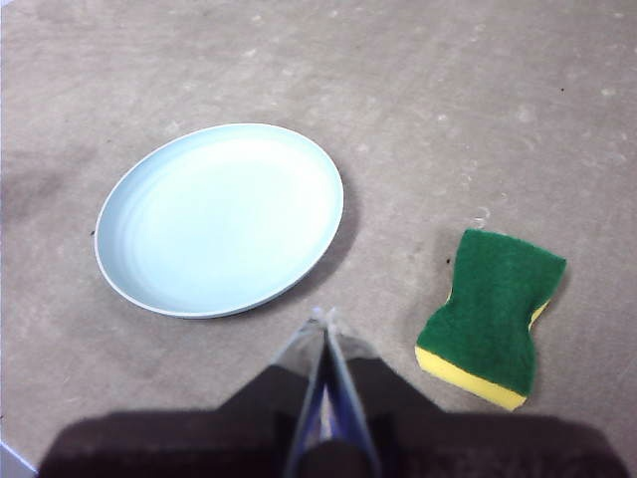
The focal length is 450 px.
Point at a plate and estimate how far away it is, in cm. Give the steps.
Position in the image: (220, 218)
Edge pixels: (98, 262), (341, 181)
Size in pixels = √((341 − 98)² + (262 − 181)²) = 256 px
Physical size ≈ 19.6 cm
Distance = focal length × physical size / size in pixels = 450 × 19.6 / 256 = 34.5 cm
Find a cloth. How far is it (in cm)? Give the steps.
Position in the image: (493, 313)
Edge pixels: (463, 389), (528, 242)
Size in pixels = √((528 − 463)² + (389 − 242)²) = 161 px
Physical size ≈ 10.4 cm
Distance = focal length × physical size / size in pixels = 450 × 10.4 / 161 = 29.1 cm
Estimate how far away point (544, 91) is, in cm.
44.4
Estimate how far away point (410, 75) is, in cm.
48.4
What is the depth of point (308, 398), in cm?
9.0
